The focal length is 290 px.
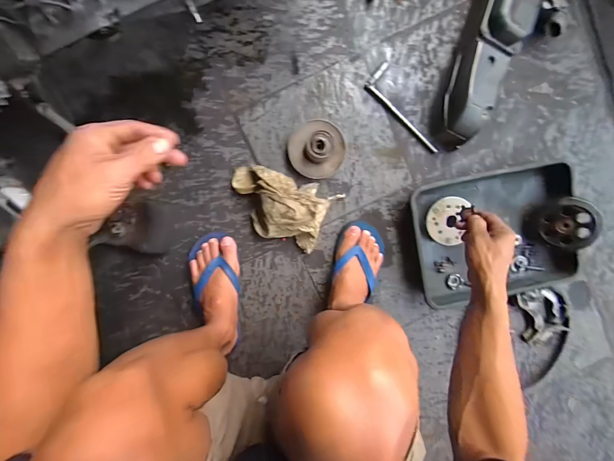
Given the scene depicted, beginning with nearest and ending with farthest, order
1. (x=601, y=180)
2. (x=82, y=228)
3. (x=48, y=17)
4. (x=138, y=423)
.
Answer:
(x=138, y=423) < (x=82, y=228) < (x=48, y=17) < (x=601, y=180)

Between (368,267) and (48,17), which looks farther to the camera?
(368,267)

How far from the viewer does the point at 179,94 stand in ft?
1.975

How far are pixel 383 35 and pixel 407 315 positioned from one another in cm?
60.8

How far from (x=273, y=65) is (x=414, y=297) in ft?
1.942

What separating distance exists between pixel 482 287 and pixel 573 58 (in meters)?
0.581

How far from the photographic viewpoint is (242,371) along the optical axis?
2.195 ft

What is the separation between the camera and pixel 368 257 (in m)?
0.631

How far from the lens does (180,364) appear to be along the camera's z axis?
30.8 centimetres

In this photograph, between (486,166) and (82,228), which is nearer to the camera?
(82,228)

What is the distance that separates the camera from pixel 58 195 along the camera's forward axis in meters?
0.249

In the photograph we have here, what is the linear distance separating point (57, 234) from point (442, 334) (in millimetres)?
728

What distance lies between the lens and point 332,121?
2.039 ft

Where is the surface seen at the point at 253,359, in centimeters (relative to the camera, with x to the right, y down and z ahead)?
(-12.3, 29.7, 67.6)

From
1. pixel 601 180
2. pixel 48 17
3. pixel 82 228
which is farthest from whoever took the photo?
pixel 601 180

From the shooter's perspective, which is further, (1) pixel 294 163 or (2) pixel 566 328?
(2) pixel 566 328

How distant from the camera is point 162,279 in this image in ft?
2.126

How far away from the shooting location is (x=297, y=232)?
0.618 meters

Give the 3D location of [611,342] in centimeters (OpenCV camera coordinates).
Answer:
(73.7, 27.0, 70.9)

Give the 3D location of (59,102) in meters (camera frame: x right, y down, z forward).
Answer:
(-0.492, -0.255, 0.583)

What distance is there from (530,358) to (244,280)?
27.60 inches

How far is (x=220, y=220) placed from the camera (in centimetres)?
64.0

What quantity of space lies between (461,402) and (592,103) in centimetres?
68.6
